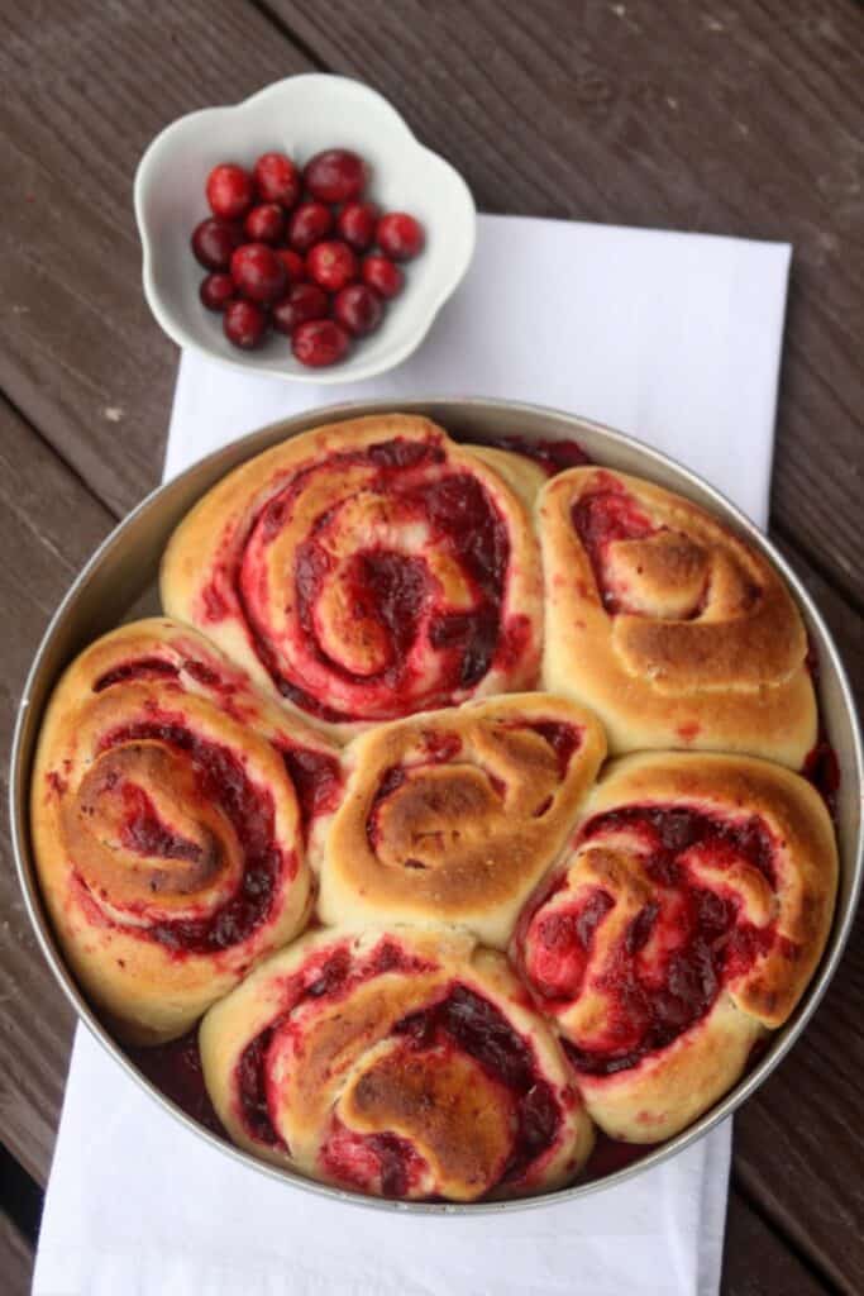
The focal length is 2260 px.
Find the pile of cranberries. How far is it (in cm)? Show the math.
Position in the image: (301, 253)
Edges: (203, 222), (401, 284)
Apparent span = sqrt((401 - 203)**2 + (284 - 222)**2) = 207 px
True span ~ 6.2 cm
Depth = focal length * true span / apparent span = 2260 * 6.2 / 207 = 67.7 cm
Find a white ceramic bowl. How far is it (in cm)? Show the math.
Position in the image: (301, 139)
Edges: (135, 204), (475, 224)
Apparent span = sqrt((475 - 135)**2 + (224 - 204)**2) = 341 px
True span ~ 10.1 cm
Depth = focal length * true span / apparent span = 2260 * 10.1 / 341 = 66.9 cm
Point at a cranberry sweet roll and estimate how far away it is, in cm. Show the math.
Position in the image: (172, 824)
Edges: (168, 623), (168, 1038)
Apparent span = 1038 - 623 = 415 px
True span ~ 10.6 cm
Depth = focal length * true span / apparent span = 2260 * 10.6 / 415 = 57.7 cm
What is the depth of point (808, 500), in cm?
68.1
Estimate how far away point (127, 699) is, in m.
0.581
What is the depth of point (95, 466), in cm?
67.9
